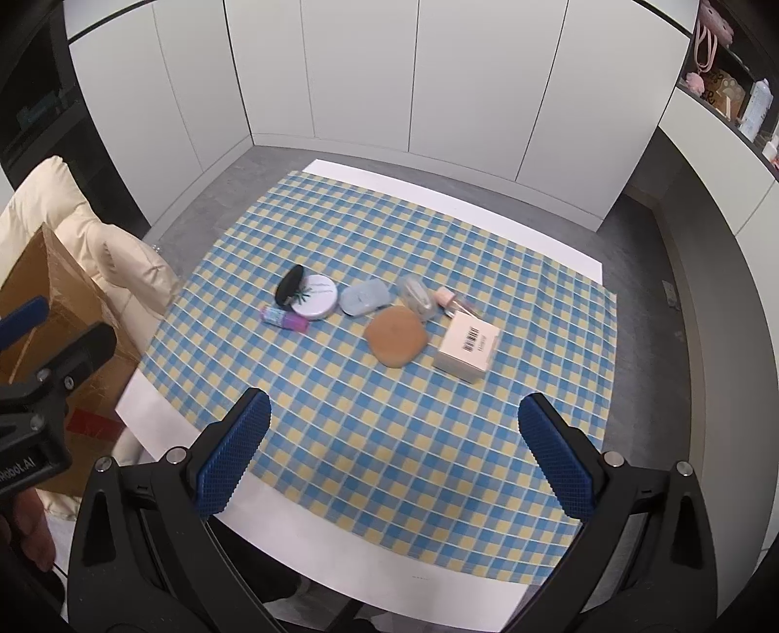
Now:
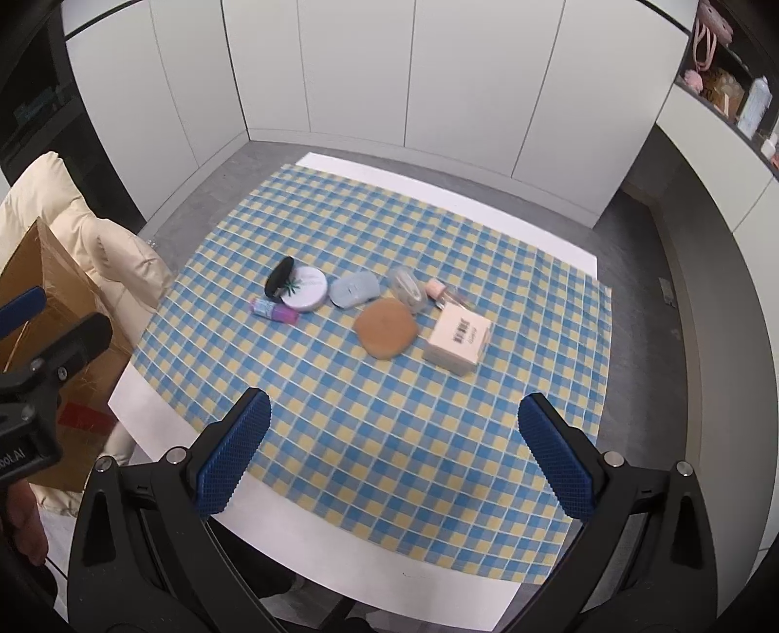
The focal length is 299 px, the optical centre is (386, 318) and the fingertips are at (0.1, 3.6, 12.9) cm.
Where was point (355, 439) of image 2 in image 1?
[367, 446]
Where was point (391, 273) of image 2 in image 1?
[400, 281]
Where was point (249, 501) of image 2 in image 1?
[252, 503]
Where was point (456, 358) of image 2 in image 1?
[465, 365]
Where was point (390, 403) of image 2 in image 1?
[401, 410]
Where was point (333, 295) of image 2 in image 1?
[343, 304]
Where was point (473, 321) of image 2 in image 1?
[483, 328]
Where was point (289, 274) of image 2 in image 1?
[299, 282]
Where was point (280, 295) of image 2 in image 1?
[290, 303]
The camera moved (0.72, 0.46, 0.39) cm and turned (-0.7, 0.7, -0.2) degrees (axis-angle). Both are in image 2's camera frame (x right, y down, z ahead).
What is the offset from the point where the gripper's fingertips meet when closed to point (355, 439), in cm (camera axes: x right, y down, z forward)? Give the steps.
In image 1: (367, 446)
Lens distortion: small
With the camera's turn undone = (367, 446) rotated by (0.7, -0.7, 0.2) degrees = (363, 442)
Disparity in x = 363 − 355 = 8 px, too small to triangulate
Estimated depth ≈ 27.1 cm
Right of the camera ≈ -3.0 cm
Down from the camera ≈ 11.8 cm
From the fingertips = (right, down, depth) − fingertips = (-3.0, 11.8, 27.1) − (0.1, 3.6, 12.9) = (-3.1, 8.2, 14.2) cm
Is that point where the fingertips would close? no
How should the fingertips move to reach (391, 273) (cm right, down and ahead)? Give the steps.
In image 1: (400, 281)
Lens distortion: small
With the camera's turn undone = (400, 281) rotated by (0.7, -0.7, 0.2) degrees = (396, 277)
Disparity in x = 396 − 391 = 5 px, too small to triangulate
Estimated depth ≈ 35.5 cm
Right of the camera = (x − centre x) × depth / focal length = (391 − 386) × 35.5 / 299 = 0.6 cm
Down from the camera = (y − centre y) × depth / focal length = (273 − 318) × 35.5 / 299 = -5.3 cm
From the fingertips = (right, down, depth) − fingertips = (0.6, -5.3, 35.5) − (0.1, 3.6, 12.9) = (0.5, -8.9, 22.6) cm
Is that point where the fingertips would close? no
